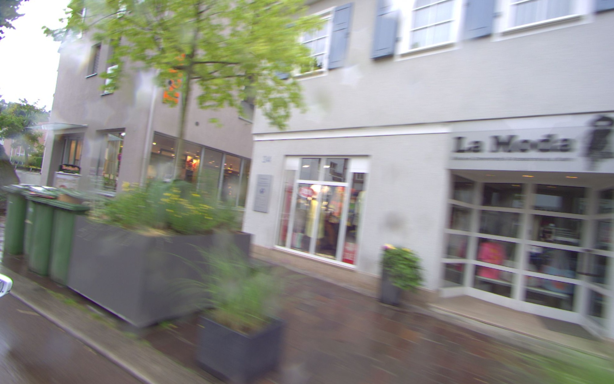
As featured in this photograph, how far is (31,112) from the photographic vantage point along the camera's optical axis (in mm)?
46289

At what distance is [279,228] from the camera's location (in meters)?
7.63

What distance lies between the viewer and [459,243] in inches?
264

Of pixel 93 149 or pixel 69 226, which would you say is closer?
pixel 69 226

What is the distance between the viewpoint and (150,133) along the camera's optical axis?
10.9 meters

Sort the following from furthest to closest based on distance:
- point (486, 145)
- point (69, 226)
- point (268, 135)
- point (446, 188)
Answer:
point (268, 135) > point (446, 188) > point (486, 145) > point (69, 226)

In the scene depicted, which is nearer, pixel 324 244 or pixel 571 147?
pixel 571 147

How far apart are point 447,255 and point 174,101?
18.2 feet

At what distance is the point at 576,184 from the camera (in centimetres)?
525

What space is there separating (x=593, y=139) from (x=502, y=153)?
1.01 meters

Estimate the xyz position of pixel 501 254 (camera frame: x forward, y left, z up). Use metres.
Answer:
(6.07, -3.71, -1.00)

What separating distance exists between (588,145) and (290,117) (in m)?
4.13

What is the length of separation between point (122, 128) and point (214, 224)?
9.95 meters

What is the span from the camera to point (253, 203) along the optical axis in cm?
811

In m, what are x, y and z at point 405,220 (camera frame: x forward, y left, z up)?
(5.58, -1.71, -0.34)

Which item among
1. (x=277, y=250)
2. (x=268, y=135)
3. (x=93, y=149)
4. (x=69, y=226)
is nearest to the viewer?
(x=69, y=226)

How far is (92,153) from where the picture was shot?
41.8 ft

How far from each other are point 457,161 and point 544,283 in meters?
2.71

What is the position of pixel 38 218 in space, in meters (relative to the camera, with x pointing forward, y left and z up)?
(4.18, 3.58, -0.23)

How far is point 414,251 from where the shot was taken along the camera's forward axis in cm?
539

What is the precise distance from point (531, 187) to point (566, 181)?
0.48 m

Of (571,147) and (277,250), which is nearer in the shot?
(571,147)

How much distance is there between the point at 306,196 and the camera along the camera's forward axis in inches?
282
